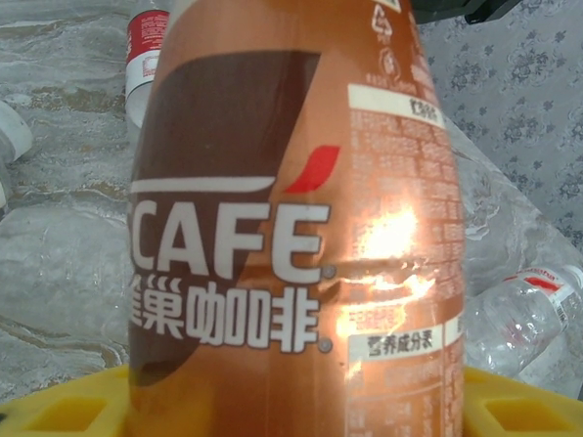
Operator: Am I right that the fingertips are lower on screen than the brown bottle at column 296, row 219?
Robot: Yes.
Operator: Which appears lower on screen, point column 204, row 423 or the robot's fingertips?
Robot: Point column 204, row 423.
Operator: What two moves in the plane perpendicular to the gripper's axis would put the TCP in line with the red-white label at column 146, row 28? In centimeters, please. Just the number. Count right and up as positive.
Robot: (-12.6, 9.0)
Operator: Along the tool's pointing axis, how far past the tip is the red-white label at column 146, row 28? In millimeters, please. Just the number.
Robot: 290
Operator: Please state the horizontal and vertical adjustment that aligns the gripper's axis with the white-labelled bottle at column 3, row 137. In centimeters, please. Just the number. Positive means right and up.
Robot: (-18.4, 2.5)
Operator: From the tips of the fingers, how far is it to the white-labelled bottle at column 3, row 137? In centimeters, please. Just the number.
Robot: 25.2
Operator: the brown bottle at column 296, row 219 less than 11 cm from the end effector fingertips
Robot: Yes.
